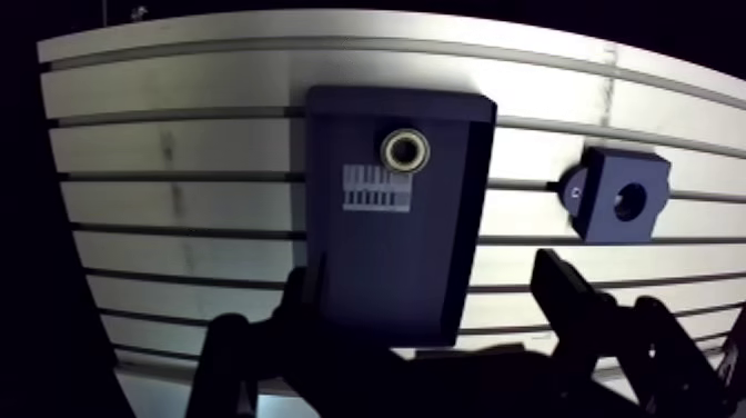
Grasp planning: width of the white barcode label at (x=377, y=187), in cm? About 3.5 centimetres.
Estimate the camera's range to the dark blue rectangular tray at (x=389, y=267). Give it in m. About 0.343 metres from the camera.
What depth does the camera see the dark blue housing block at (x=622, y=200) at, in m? Its depth is about 0.321 metres.
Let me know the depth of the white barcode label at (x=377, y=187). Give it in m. The white barcode label at (x=377, y=187) sits about 0.313 metres away.
